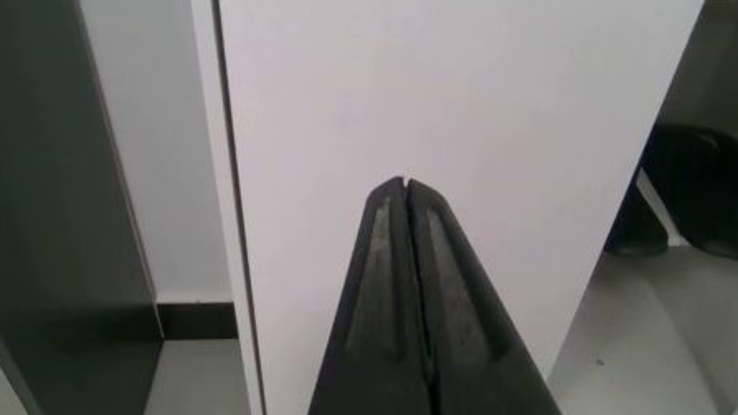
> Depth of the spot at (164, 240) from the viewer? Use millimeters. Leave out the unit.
747
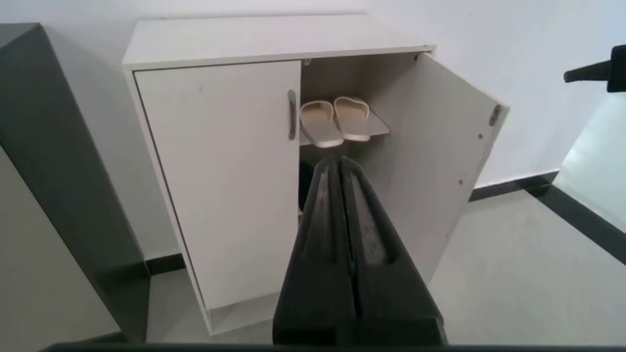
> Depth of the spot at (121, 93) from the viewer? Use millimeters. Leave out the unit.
783
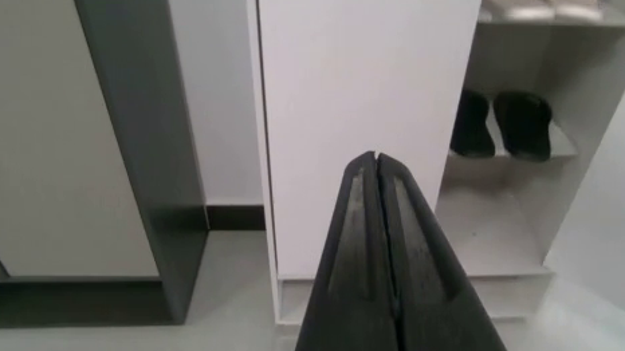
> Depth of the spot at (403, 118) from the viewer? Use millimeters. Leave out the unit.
603
